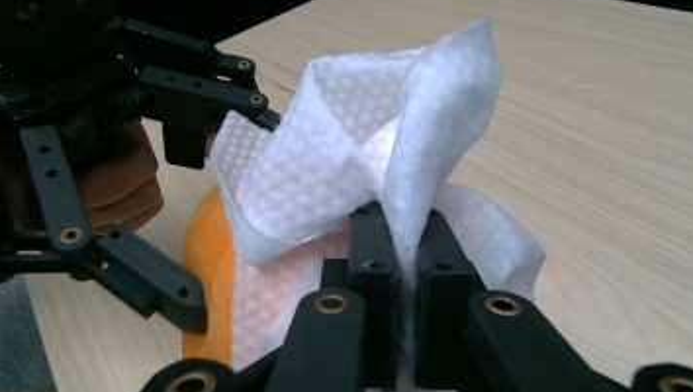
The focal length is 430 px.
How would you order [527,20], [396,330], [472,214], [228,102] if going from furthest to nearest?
[527,20], [228,102], [472,214], [396,330]

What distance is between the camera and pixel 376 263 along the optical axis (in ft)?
0.255

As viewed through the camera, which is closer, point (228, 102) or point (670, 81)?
point (228, 102)

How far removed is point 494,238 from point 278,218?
5.5cm

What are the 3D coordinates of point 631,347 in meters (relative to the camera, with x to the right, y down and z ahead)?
(0.137, 0.073, 0.200)

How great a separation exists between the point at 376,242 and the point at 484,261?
0.114ft

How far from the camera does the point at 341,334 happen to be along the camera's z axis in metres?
0.062

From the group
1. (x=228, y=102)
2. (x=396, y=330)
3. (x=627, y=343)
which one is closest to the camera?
(x=396, y=330)

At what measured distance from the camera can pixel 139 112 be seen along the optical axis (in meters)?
0.169

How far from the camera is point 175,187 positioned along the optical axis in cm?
34.4

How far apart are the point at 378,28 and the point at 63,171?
42.7 centimetres

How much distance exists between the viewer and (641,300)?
0.216 meters

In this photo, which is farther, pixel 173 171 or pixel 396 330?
pixel 173 171

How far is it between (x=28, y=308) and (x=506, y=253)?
136.9 cm

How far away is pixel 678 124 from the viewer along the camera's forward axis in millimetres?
305

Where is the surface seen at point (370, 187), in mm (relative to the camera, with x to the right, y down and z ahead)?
(6, -2, 97)

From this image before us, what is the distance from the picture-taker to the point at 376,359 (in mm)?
77

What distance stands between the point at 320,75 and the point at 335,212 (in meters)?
0.035

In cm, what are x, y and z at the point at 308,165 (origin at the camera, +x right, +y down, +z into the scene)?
(-0.9, -0.7, 9.9)

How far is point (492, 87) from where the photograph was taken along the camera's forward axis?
99 millimetres

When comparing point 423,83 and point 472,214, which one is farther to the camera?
point 472,214

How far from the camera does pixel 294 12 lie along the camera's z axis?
0.575 meters

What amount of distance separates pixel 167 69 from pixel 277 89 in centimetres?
25.1
